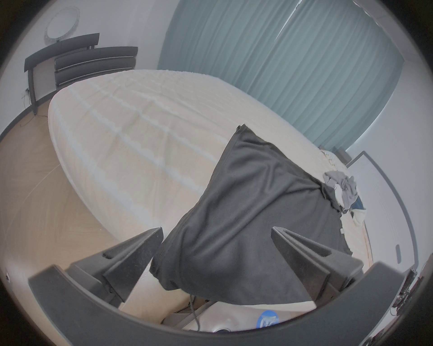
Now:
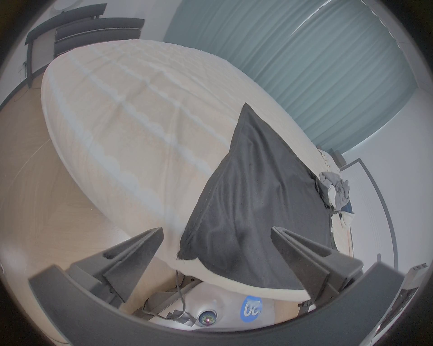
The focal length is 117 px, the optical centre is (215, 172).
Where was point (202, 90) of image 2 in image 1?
[191, 112]
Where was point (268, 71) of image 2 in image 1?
[260, 81]
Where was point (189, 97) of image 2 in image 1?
[178, 121]
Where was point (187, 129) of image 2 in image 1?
[175, 151]
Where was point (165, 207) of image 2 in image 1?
[154, 219]
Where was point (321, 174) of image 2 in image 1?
[325, 174]
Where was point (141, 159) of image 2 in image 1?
[134, 180]
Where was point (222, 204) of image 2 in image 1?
[206, 215]
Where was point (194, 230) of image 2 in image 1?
[179, 239]
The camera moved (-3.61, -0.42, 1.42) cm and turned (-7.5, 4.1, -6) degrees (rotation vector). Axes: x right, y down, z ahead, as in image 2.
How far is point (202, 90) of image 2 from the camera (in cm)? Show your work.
Same point in image 1: (191, 112)
Lens distortion: too large to triangulate
Estimated depth ≈ 25.8 cm
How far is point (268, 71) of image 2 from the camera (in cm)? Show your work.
Same point in image 1: (260, 81)
Lens distortion: too large to triangulate
Estimated depth ≈ 106.4 cm
